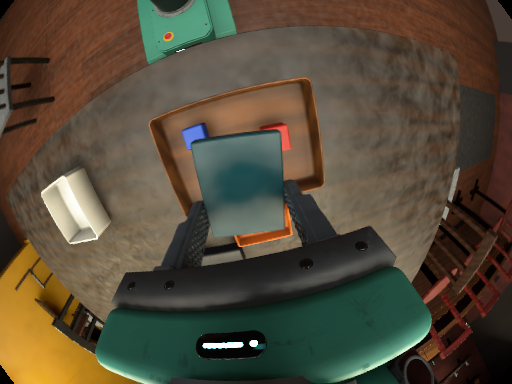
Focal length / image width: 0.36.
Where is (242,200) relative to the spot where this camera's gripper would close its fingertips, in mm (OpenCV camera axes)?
(-1, -1, -14)

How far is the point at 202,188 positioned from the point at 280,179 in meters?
0.057

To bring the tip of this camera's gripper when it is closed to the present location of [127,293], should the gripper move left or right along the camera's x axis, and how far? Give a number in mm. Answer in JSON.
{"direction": "left", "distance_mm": 44}

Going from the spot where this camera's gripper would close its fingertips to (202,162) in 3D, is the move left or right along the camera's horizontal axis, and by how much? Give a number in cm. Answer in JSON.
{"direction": "left", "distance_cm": 2.8}

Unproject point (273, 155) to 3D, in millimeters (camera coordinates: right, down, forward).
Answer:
(12, -25, 124)

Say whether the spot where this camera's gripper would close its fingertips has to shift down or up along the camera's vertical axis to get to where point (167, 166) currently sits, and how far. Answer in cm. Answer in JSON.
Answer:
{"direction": "up", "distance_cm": 4.4}

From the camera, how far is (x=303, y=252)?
0.200 feet

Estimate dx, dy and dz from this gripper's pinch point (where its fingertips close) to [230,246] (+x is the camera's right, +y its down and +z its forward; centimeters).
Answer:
(-4.0, 9.7, 19.1)

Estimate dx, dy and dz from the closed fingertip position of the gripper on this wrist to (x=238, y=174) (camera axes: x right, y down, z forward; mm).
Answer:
(-3, -20, -23)

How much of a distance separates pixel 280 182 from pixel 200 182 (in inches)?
2.27

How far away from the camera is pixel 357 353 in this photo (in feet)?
0.086

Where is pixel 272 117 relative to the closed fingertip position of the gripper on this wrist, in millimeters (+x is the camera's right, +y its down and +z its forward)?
(33, -115, 101)

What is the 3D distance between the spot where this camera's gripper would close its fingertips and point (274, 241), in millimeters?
233

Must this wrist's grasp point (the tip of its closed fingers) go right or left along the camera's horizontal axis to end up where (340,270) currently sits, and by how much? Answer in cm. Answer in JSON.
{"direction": "right", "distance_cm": 3.5}

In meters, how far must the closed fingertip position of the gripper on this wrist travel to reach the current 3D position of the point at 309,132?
0.173

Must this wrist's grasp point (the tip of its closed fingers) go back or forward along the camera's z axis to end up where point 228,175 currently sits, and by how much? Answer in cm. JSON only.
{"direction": "back", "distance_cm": 2.4}

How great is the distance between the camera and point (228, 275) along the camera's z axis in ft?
0.194

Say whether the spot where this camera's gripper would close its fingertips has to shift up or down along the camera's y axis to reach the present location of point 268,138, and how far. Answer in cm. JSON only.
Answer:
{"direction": "up", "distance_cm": 4.3}

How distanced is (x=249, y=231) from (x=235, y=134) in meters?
0.078

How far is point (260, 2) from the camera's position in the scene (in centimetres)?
64.3
